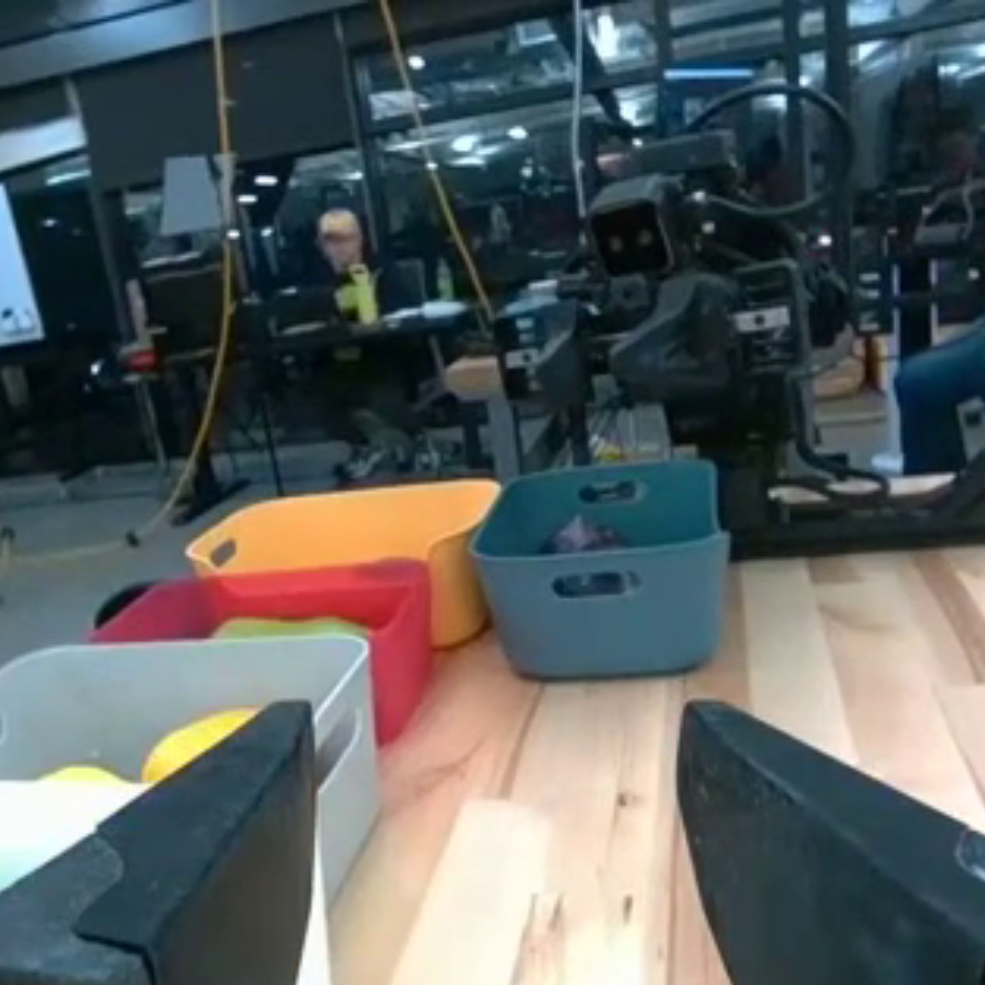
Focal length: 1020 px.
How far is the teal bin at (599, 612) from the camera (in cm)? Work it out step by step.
Real size ≈ 13.1 cm
Opposite edges: (482, 582), (723, 561)
Size in pixels = √((723 − 482)² + (582 − 561)²) = 242 px
Distance = focal length × real size / size in pixels = 1020 × 13.1 / 242 = 55.2 cm
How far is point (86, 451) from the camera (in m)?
4.56
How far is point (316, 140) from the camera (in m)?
3.76
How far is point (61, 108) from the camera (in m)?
4.15
